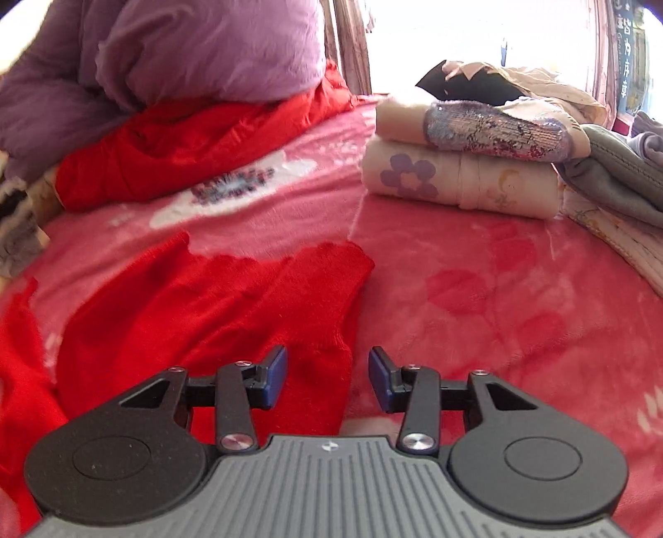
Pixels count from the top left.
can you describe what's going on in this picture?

a gripper is facing a bed with a pinkish-red floral cover and bright light coming in behind it. there's a loose red knitted garment in front, a stack of folded fabrics on the right, and a puffy bundle at the back left.

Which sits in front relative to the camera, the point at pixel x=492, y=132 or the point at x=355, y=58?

point at pixel x=492, y=132

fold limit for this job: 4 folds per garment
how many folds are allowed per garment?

4 folds

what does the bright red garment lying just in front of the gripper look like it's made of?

knitted yarn, maybe wool

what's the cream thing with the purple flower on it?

it's a folded piece of soft fabric, maybe a towel or blanket, in the stack on the right.

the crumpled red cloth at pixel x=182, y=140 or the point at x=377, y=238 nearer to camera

point at x=377, y=238

